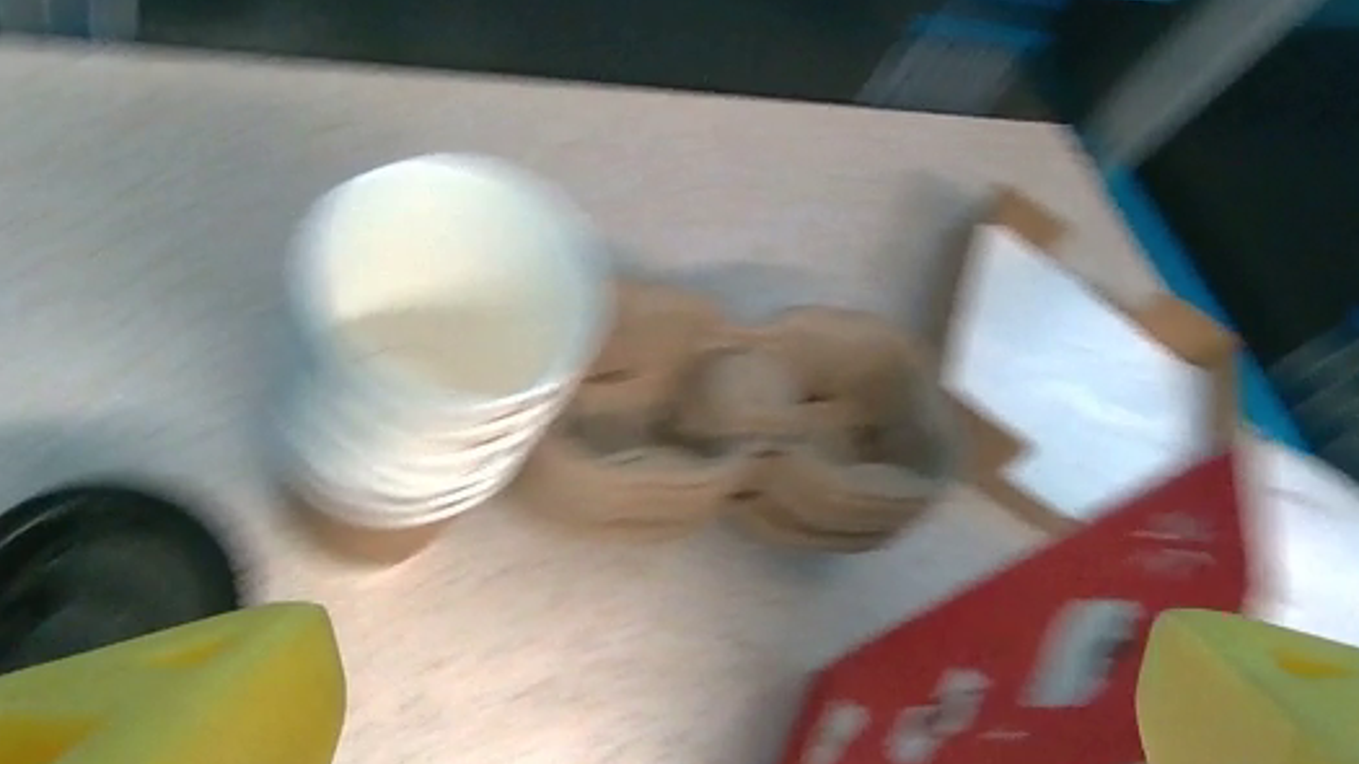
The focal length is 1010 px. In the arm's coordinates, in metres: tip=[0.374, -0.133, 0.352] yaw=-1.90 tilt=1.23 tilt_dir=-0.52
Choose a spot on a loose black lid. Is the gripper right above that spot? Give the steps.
Loose black lid: at (84, 581)
Going straight down, the gripper lands: below the image
Offset right in the image ≈ -0.094 m
Offset up in the image ≈ 0.105 m
Image right, in the arm's axes = (cos(yaw), sin(yaw)) = (cos(-1.90), sin(-1.90)) = (-0.323, -0.946)
Image up, in the arm's axes = (-sin(yaw), cos(yaw)) = (0.946, -0.323)
Move = offset right × image right + offset up × image up = -0.094 × (-0.323, -0.946) + 0.105 × (0.946, -0.323) = (0.130, 0.055) m
Target = tip + move = (0.374, -0.133) + (0.130, 0.055) = (0.504, -0.078) m
Distance to move = √(0.130² + 0.055²) = 0.141 m
Lined up (within 0.02 m)? 0.141 ≥ 0.02, so no
